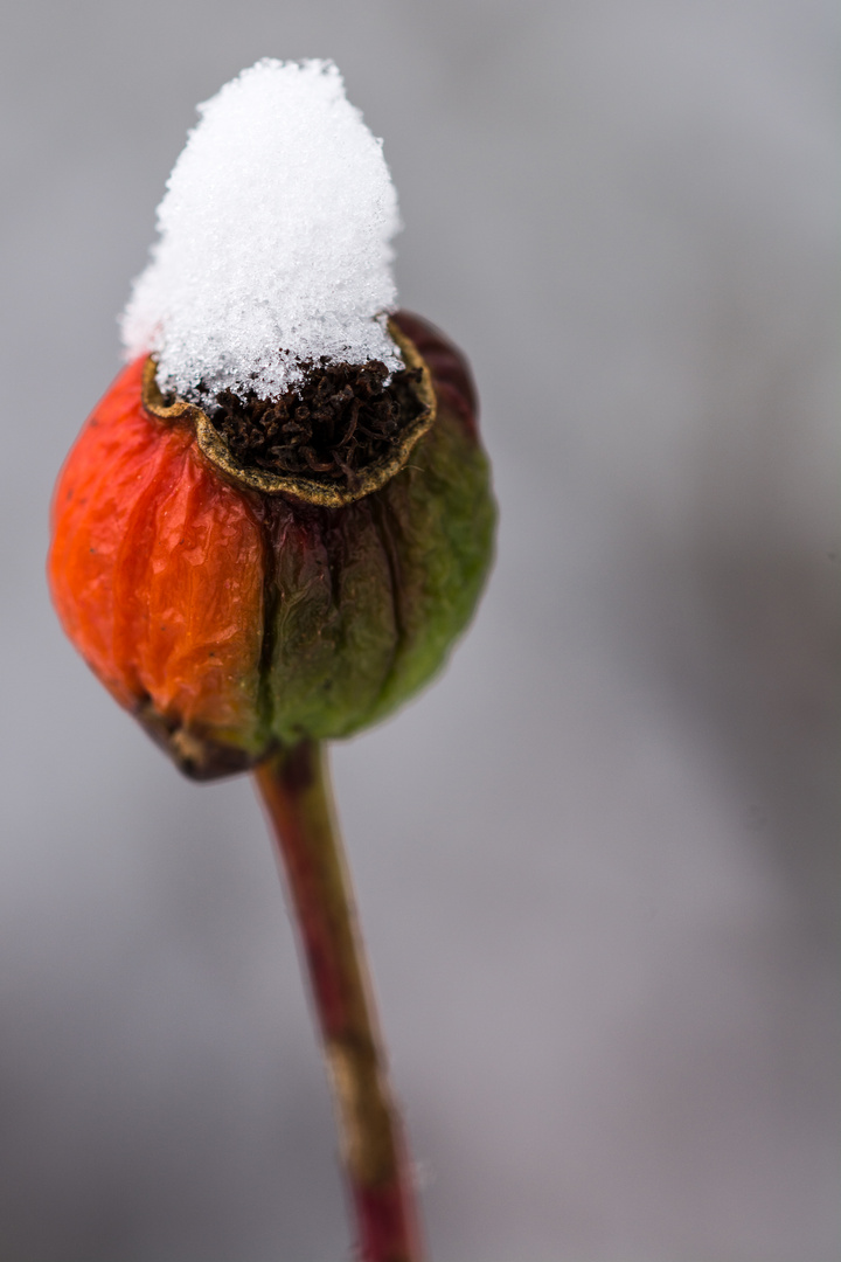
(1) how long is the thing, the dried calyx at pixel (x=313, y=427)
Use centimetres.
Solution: 1.1
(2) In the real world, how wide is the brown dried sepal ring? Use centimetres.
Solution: 1.0
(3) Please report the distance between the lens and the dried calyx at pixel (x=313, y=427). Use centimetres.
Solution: 5.8
